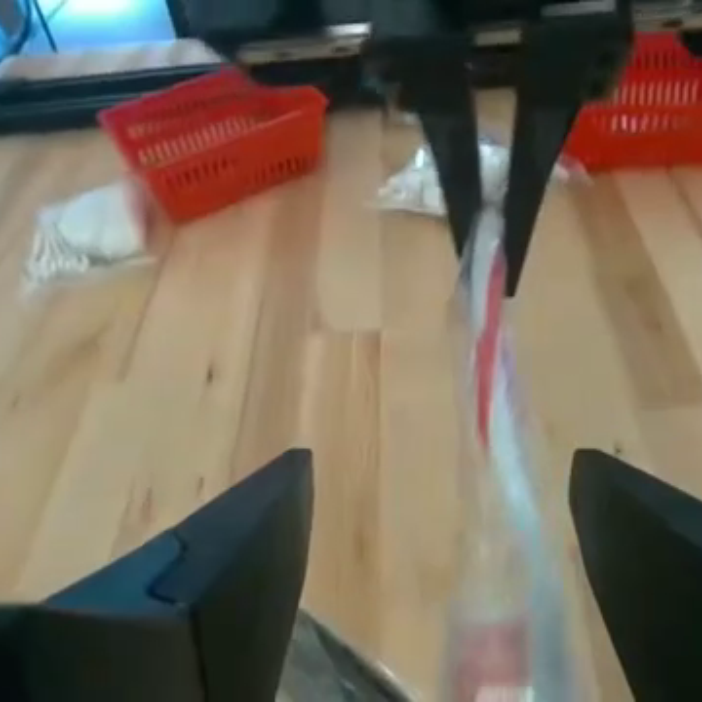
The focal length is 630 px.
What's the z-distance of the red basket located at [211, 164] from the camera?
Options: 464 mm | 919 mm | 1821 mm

464 mm

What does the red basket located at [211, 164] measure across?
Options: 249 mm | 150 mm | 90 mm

150 mm

